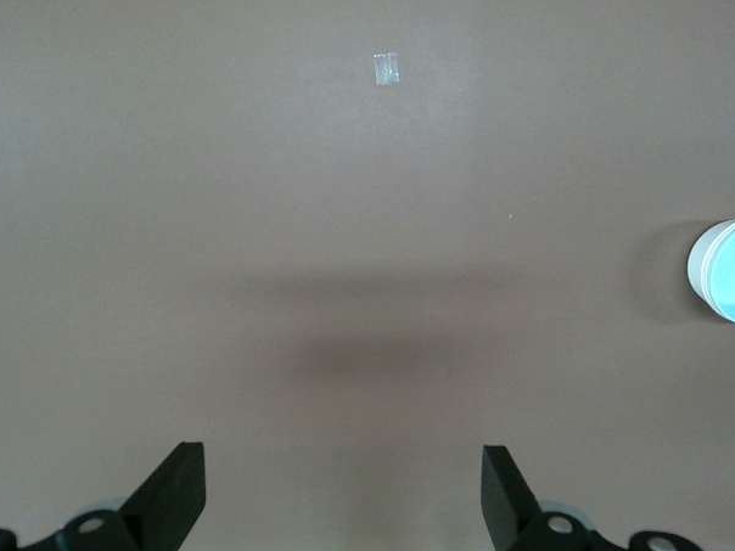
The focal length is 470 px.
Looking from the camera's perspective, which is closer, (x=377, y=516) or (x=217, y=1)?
(x=217, y=1)

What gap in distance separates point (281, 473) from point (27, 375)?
340mm

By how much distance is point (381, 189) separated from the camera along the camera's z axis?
0.518m

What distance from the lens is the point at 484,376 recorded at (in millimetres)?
561

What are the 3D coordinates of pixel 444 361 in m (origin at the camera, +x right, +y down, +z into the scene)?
(0.092, 0.102, 0.558)

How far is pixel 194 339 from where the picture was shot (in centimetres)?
56.8

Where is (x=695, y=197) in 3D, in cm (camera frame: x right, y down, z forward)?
(36.0, -8.5, 50.7)

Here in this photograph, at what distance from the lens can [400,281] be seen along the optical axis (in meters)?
0.541

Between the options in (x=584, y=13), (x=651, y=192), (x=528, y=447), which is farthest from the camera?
(x=528, y=447)

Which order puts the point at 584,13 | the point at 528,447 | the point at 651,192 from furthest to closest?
the point at 528,447 > the point at 651,192 > the point at 584,13

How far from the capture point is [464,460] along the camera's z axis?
0.585 metres

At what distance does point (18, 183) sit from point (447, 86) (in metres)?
0.487

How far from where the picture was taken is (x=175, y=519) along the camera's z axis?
5.10 inches

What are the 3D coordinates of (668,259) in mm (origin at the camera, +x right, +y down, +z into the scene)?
(340, -18, 523)

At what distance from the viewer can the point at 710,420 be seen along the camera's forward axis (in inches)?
22.04

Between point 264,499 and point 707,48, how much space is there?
72.4 cm

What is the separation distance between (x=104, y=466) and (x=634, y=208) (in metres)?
0.721

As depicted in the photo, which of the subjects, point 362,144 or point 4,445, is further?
point 4,445

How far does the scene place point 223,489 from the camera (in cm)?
61.1

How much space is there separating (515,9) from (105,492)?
2.491 feet

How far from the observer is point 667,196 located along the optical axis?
0.508 meters

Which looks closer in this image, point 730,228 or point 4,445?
point 730,228

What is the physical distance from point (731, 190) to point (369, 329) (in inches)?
16.84
